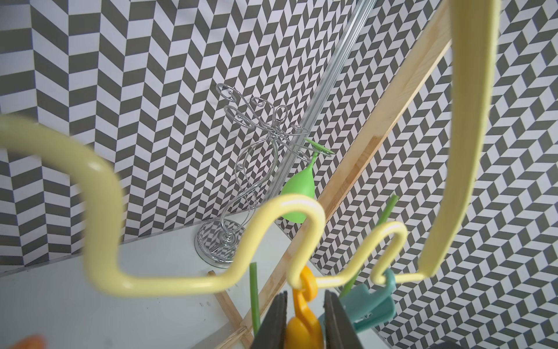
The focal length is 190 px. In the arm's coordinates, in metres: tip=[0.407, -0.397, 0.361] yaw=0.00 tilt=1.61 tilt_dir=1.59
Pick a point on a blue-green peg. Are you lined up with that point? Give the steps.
Blue-green peg: pixel (371, 302)
Where the gripper would land if lowered vertically: (295, 297)
Error right in the image ≈ 0.043 m
Error up in the image ≈ 0.007 m, ignoring height (the point only appears below the landing spot because of the viewpoint)
Image right, in the arm's axes = (cos(yaw), sin(yaw)) = (cos(0.00), sin(0.00)) = (1.000, 0.000)
Image up, in the arm's axes = (-sin(yaw), cos(yaw)) = (0.000, 1.000)
Move = error right · image right + error up · image up = 0.043 · (1.000, 0.000) + 0.007 · (0.000, 1.000) = (0.043, 0.007) m
Goal = tip + move = (0.407, -0.397) + (0.043, 0.007) = (0.450, -0.390) m
Distance to move = √(0.043² + 0.007²) = 0.044 m
Lined up (within 0.02 m)? 0.044 ≥ 0.02, so no
